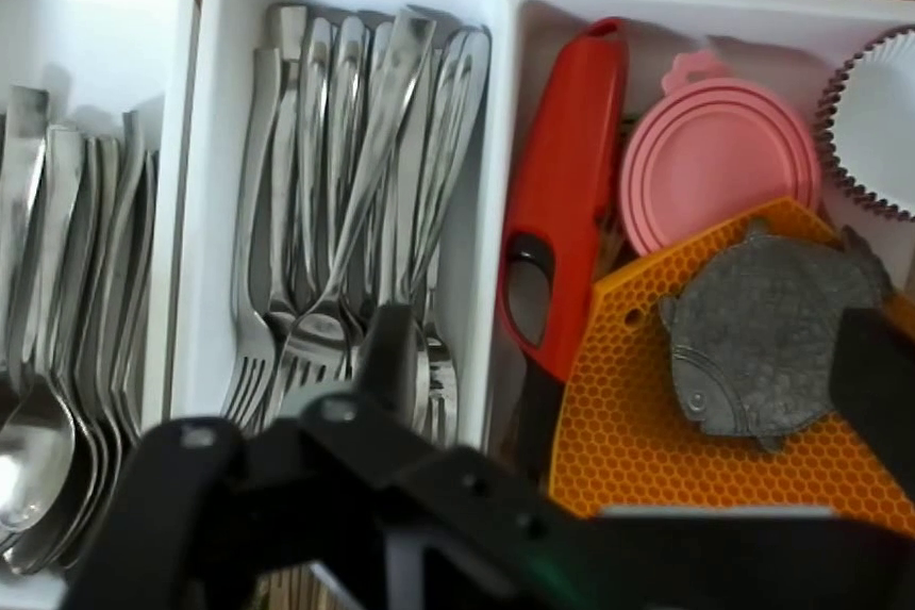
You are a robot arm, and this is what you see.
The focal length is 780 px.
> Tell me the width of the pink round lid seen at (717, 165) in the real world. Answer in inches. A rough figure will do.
I'd put it at 3 inches.
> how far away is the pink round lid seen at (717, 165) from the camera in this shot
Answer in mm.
It's 332 millimetres away.
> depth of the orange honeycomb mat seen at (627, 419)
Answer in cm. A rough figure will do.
Around 33 centimetres.
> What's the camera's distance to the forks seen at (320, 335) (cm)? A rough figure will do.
It's about 34 centimetres away.
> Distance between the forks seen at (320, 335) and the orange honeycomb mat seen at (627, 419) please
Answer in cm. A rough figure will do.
About 14 centimetres, straight-line.
